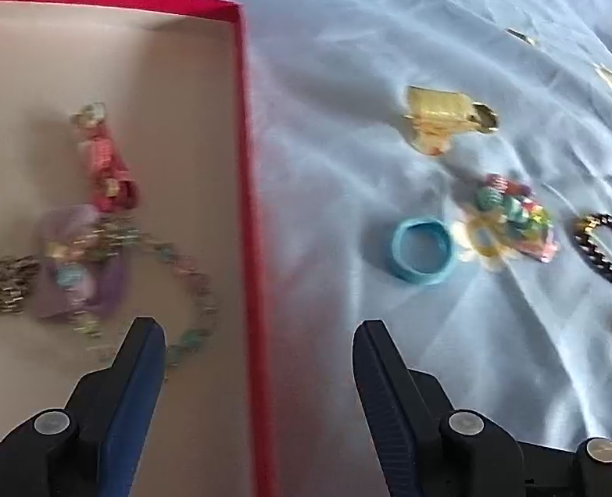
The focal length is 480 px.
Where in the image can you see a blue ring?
(421, 249)

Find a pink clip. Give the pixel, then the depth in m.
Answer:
[105, 164], 0.191 m

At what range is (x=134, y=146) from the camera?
0.216 meters

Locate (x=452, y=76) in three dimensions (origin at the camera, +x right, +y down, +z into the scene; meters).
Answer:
(0.105, -0.118, 0.310)

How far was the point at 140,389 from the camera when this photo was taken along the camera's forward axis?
91mm

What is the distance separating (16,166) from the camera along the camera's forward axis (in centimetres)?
19.1

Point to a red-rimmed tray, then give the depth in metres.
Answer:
[242, 196], 0.202 metres

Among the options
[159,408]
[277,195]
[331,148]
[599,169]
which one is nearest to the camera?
[159,408]

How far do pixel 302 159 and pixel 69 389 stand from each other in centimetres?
15.6

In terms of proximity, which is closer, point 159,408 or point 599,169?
point 159,408

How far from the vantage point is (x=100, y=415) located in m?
0.077

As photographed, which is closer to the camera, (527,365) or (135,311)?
(135,311)

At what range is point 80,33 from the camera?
0.243 m

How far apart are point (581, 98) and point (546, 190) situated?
13.0cm

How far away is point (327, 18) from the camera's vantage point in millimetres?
299

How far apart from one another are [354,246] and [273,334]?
5.9cm

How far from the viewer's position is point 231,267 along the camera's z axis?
0.644 ft

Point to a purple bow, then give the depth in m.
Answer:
[81, 272], 0.167 m

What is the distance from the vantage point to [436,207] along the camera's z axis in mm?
250

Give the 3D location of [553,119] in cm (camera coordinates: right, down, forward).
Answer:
(18.7, -9.1, 31.6)

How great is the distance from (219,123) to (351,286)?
107mm
